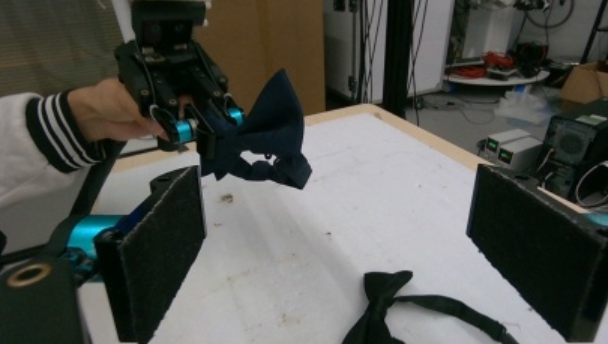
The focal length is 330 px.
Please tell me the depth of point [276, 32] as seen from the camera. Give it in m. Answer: 1.84
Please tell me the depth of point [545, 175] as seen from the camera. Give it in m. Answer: 1.44
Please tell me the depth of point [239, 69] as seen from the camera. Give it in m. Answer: 1.85
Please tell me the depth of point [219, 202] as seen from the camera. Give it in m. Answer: 0.44
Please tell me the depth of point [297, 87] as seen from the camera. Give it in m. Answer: 2.04
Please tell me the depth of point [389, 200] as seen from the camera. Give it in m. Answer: 0.42
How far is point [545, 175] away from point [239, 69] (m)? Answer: 1.61
